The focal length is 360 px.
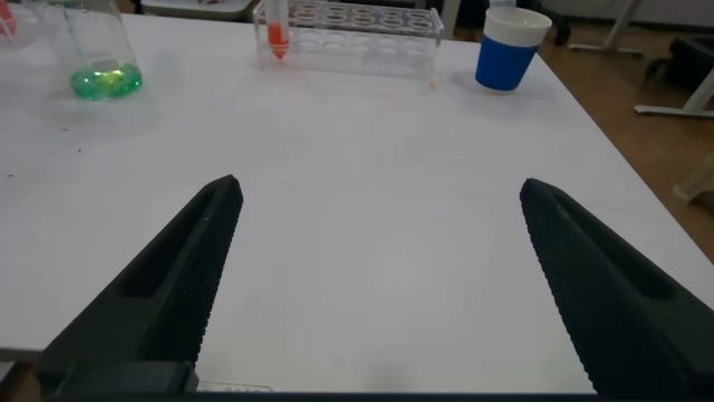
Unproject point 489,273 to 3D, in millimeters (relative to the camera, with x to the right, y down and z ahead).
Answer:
(104, 52, 278)

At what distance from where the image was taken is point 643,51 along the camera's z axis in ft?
9.003

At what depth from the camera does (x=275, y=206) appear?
0.312 meters

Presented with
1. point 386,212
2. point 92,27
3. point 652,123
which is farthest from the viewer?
point 652,123

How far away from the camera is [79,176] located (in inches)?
12.59

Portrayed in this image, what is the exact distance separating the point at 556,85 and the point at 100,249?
0.575m

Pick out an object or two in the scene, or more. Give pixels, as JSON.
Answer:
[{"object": "beaker", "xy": [100, 61]}]

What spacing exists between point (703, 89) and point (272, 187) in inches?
98.96

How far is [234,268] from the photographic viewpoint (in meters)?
0.264

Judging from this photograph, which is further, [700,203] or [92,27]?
[700,203]

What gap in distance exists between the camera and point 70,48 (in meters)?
0.366

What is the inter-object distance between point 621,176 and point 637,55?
3.142 m

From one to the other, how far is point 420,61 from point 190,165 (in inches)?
14.12

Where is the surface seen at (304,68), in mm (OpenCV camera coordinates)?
(-69, -189, 502)

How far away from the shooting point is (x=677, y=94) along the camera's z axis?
2.233 metres

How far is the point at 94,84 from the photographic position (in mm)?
396

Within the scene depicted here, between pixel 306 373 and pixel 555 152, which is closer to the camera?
pixel 306 373

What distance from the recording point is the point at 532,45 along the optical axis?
16.95 inches
